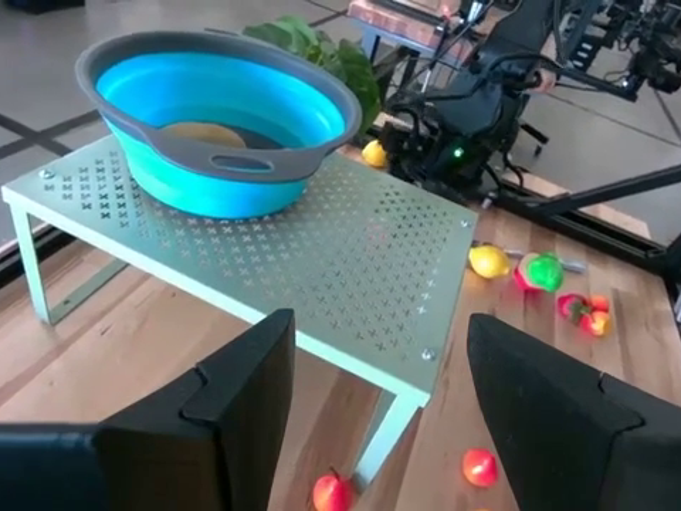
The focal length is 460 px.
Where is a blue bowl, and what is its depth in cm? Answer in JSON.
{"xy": [161, 78], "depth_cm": 38.0}
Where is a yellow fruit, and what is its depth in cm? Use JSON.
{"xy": [488, 260], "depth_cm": 60.2}
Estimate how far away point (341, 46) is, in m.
0.501
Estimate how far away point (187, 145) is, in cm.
25.5
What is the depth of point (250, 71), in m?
0.405
